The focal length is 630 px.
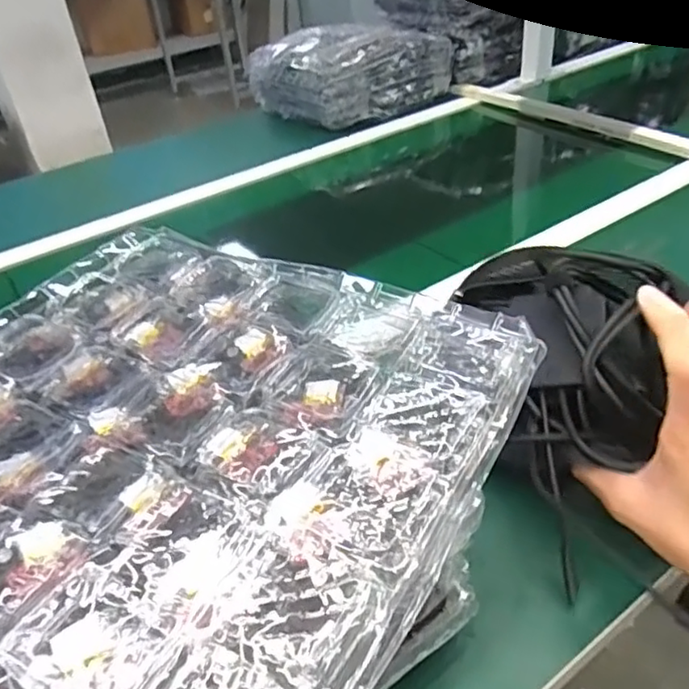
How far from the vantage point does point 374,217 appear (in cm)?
142.2

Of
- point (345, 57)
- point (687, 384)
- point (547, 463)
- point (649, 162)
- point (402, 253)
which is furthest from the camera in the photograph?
point (345, 57)

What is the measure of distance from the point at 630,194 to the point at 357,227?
71.1 cm

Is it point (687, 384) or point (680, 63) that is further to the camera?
point (680, 63)

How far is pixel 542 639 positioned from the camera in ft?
1.20

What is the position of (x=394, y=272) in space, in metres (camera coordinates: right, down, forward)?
(0.054, -0.078, 0.685)

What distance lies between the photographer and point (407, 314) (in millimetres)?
368

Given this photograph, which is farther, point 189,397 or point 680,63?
point 680,63

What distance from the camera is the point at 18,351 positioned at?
1.217 feet

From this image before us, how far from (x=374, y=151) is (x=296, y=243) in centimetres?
33.7

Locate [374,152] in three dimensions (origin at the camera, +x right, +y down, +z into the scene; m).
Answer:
(0.053, -0.335, 1.109)

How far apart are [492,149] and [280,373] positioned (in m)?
1.08

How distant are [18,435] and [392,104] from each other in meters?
0.94

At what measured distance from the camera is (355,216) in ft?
4.61

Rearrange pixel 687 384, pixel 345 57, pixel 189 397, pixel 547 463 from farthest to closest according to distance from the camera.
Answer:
pixel 345 57
pixel 547 463
pixel 189 397
pixel 687 384

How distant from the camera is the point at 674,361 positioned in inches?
12.53

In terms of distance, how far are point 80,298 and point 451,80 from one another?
95.9 cm

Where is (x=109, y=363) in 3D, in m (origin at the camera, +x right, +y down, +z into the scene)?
(-0.134, 0.011, 0.360)

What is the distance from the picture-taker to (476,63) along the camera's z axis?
1.18m

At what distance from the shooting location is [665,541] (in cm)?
36.0

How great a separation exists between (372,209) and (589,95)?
0.54 metres

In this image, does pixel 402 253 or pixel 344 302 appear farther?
pixel 402 253

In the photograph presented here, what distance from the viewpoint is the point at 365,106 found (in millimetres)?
1074
